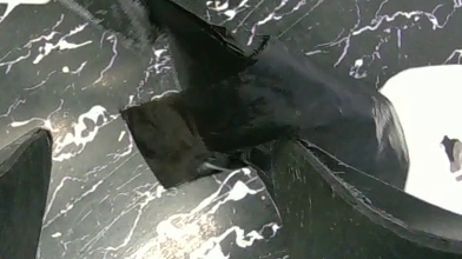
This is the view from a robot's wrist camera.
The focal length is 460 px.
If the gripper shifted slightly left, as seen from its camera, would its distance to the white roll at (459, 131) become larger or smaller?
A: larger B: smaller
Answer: A
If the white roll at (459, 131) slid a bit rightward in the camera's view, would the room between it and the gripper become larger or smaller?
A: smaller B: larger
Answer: B
